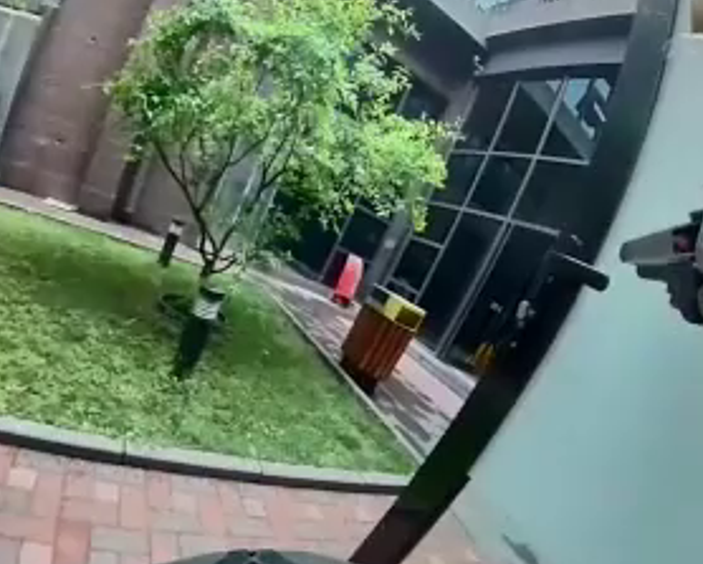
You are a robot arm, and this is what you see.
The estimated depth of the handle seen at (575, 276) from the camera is 0.55 m.
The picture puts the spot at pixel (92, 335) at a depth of 1.73 m.
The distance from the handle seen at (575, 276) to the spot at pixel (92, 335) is 2.10 m.
